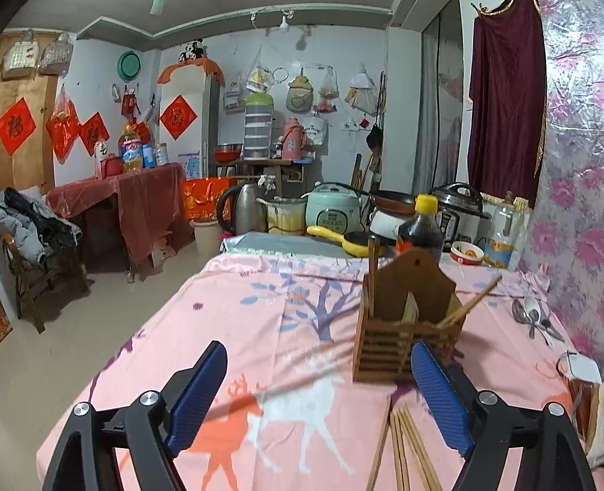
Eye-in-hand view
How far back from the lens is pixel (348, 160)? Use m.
2.435m from the camera.
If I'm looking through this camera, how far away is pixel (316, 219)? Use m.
It's 0.999m away.
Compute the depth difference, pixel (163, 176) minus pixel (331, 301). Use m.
1.202m farther.
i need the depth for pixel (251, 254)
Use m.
That's 0.756m.
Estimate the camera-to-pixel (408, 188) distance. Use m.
I'd say 2.247m.
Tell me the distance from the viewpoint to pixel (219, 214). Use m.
Depth: 1.052m.
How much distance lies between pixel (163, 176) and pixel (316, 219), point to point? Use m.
About 1.403m apart.
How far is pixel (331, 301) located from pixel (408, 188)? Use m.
The distance is about 2.014m.
